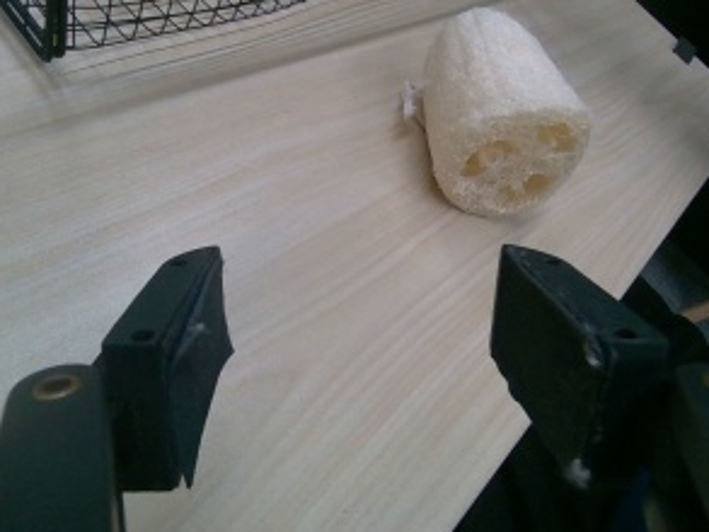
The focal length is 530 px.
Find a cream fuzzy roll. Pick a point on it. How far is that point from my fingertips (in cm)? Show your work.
Where the fingertips would meet: at (354, 286), depth: about 11.4 cm
Cream fuzzy roll: at (506, 117), depth: about 20.3 cm
Ahead = object depth - fingertip depth = 20.3 - 11.4 = 8.9 cm
Right of the fingertips: about 6.7 cm
Down from the fingertips: about -6.0 cm
Total distance = sqrt(ahead^2 + right^2 + down^2) = sqrt(8.9^2 + 6.7^2 + (-6.0)^2) = 12.7 cm
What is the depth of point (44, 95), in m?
0.189
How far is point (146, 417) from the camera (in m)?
0.072
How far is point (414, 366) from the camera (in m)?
0.194
